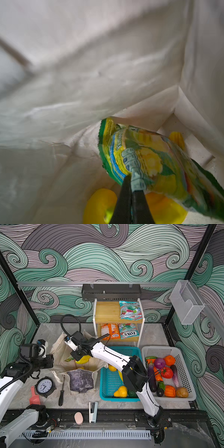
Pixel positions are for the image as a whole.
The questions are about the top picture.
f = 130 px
### closer one? the spot at (119, 200) / the spot at (1, 208)
Answer in JSON.
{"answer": "spot at (119, 200)"}

### So how far away from us is the spot at (72, 149) in this picture, in cm? Answer in JSON.
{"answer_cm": 19}

### Depth to the spot at (9, 45), please. Use cm. Answer in JSON.
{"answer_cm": 5}

### please estimate depth for the spot at (40, 178)
Use cm. Answer in JSON.
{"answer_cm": 16}

### How far would I have to move to get from the spot at (9, 45) to the spot at (119, 200) in a straight line, in cm? Answer in JSON.
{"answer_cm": 8}

### Camera-to-spot at (45, 154) range, in cm? Answer in JSON.
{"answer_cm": 16}

### what depth is the spot at (118, 213) at
Use cm. Answer in JSON.
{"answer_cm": 6}

